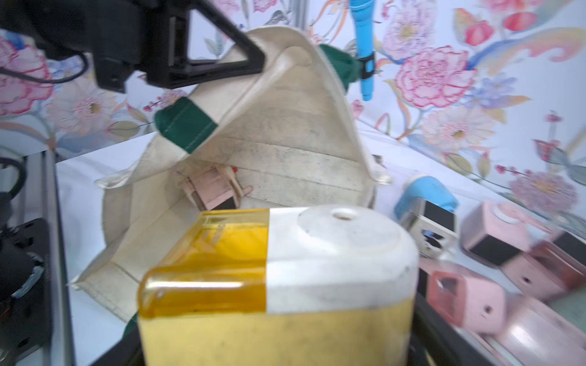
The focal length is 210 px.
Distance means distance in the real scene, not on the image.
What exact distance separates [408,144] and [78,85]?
836mm

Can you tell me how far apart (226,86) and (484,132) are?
0.567 metres

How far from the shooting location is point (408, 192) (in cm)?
36.1

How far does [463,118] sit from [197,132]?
1.899ft

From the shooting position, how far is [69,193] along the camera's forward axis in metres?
0.391

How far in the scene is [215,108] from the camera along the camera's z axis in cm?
16.6

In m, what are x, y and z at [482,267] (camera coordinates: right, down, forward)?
(0.315, 0.137, 0.327)

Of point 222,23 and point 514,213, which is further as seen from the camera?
point 514,213

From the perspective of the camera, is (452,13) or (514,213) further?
(452,13)

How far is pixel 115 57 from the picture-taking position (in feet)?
0.406

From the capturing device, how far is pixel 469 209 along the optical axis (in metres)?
0.408

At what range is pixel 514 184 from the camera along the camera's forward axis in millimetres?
445

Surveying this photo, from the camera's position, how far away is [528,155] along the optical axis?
0.415 metres

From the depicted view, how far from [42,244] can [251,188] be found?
1.014ft

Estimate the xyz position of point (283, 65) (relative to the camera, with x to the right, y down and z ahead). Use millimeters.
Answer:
(-3, -87, 175)

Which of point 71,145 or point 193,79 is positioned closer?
point 193,79

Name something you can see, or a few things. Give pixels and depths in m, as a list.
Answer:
- bag (285, 165): 0.332 m

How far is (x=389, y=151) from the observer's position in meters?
0.534
